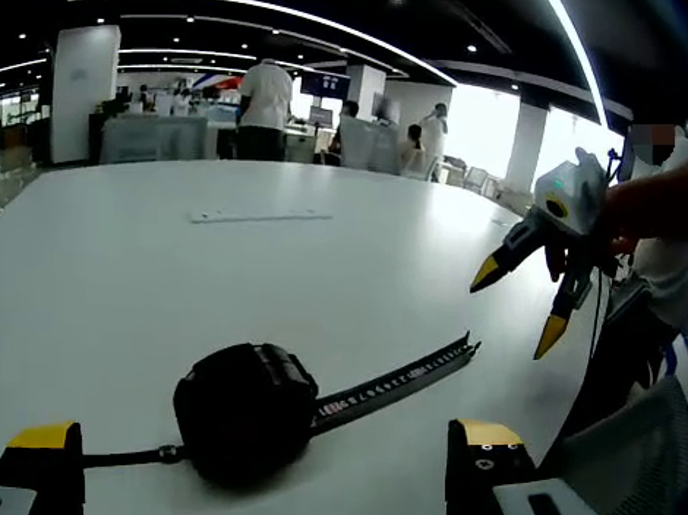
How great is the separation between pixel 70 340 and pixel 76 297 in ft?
0.23

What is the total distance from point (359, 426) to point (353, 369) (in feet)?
0.20

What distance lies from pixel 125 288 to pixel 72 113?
17.085 ft

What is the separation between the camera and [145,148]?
3.437 ft

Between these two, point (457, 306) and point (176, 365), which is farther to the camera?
point (457, 306)

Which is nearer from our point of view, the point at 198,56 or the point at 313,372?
the point at 313,372

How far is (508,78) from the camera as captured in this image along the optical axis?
4.47 m

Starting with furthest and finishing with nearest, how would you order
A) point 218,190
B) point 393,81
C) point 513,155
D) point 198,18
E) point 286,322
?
point 393,81 > point 513,155 > point 198,18 > point 218,190 > point 286,322

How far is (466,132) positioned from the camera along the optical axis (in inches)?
215.25

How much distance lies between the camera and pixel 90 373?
0.583 ft

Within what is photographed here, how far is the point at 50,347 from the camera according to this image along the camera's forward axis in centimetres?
17.8

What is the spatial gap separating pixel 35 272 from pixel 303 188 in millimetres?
624

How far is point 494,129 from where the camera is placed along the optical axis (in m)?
4.99

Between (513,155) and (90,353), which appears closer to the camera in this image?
(90,353)

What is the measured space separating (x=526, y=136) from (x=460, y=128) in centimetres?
146.4

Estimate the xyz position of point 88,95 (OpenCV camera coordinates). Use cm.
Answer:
(-369.4, -262.3, 304.4)

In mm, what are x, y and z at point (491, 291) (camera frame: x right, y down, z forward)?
(251, 53, 480)

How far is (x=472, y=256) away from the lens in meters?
0.60

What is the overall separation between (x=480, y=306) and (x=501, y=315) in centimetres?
3.7

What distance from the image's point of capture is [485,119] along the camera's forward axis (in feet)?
16.74

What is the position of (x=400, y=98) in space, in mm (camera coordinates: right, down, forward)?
(1449, -3644, 6465)

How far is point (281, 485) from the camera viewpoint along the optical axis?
15.8cm

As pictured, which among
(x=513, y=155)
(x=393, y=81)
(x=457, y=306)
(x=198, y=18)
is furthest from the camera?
(x=393, y=81)
